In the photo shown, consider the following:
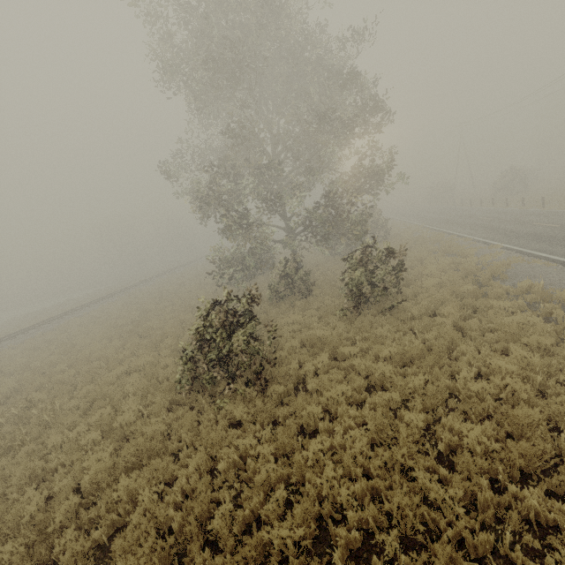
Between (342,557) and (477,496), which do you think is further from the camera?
(477,496)

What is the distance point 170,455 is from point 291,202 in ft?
44.0

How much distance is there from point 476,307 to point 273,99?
17821 millimetres

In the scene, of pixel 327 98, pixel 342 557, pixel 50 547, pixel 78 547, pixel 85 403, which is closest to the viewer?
pixel 342 557

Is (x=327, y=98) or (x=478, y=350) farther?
(x=327, y=98)

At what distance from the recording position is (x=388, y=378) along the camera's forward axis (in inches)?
290

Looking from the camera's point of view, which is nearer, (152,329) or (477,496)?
(477,496)

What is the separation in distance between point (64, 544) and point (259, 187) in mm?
15618

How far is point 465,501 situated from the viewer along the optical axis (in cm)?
438

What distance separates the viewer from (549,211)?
853 inches

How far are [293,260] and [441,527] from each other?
44.2 feet

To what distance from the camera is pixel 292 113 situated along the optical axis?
18.0m

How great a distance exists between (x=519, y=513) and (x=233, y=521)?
4.51 metres

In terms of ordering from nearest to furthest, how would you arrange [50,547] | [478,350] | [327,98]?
1. [50,547]
2. [478,350]
3. [327,98]

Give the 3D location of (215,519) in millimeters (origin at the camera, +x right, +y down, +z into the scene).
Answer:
(-1158, 4117, 4906)

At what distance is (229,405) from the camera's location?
797 cm

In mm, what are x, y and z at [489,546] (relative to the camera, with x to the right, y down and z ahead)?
(2871, 3667, 3918)

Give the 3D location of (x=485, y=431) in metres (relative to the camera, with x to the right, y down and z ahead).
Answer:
(3.85, 2.81, 5.34)

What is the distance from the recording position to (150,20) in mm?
15664
